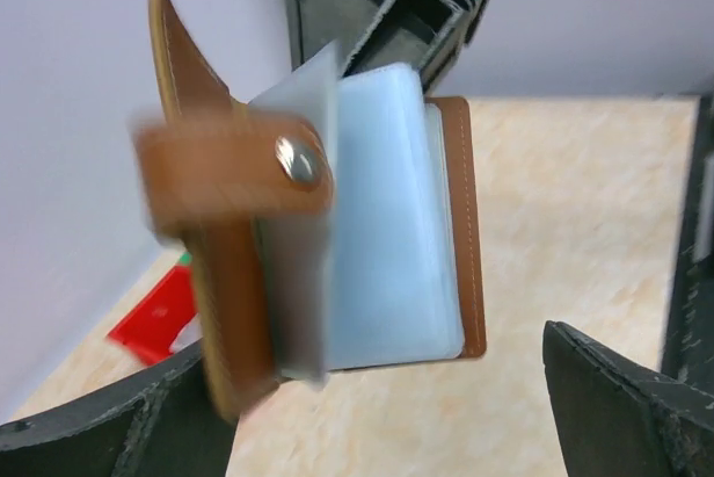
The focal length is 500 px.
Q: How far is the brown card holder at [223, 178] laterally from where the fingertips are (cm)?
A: Left by 2.9 cm.
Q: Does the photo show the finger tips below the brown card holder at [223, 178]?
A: Yes.
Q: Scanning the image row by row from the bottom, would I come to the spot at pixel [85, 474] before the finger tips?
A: Yes.
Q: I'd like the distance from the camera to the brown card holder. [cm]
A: 8.4 cm.
